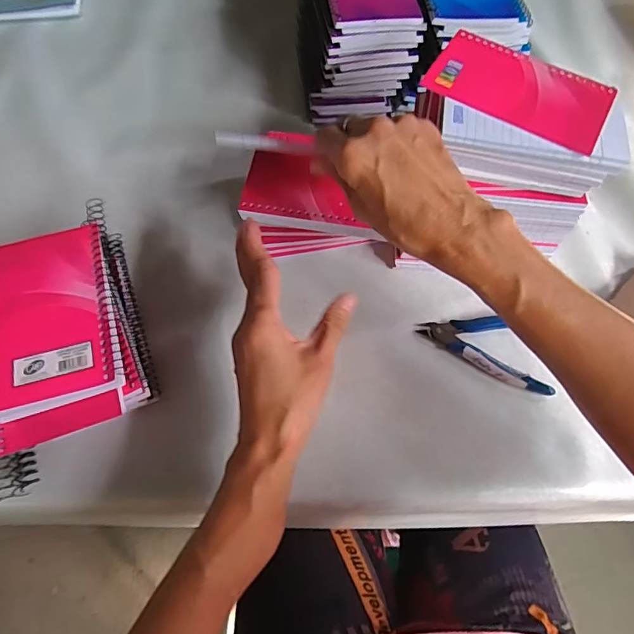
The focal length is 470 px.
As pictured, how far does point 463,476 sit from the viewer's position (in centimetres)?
36.0

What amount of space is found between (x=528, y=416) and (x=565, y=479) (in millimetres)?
52

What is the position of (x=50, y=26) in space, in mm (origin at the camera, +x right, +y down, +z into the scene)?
(-330, -361, 581)

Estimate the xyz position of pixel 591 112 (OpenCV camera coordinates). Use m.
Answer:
(0.199, -0.148, 0.322)

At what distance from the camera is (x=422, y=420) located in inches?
14.82

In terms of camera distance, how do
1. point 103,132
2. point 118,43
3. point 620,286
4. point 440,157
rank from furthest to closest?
point 118,43, point 103,132, point 620,286, point 440,157

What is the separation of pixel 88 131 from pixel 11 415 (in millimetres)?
327

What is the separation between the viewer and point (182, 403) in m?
0.39

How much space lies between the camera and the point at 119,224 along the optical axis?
449 millimetres

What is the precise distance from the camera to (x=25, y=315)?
34.5 centimetres

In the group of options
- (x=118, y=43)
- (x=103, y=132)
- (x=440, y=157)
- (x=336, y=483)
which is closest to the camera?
(x=440, y=157)

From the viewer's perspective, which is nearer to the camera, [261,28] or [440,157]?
[440,157]

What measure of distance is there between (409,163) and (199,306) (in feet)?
0.79

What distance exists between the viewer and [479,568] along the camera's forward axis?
462 millimetres

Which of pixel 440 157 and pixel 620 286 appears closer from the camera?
pixel 440 157

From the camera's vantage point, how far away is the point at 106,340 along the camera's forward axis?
1.099 feet

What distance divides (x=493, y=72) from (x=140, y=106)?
38.1 cm

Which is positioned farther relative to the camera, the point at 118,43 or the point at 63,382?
the point at 118,43

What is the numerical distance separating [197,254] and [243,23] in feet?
1.11

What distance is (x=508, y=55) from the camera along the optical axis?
352mm

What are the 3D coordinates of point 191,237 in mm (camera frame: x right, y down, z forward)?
(-120, -77, 453)

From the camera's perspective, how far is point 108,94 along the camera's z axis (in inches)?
20.93

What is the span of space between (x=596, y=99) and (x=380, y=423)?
0.29 m
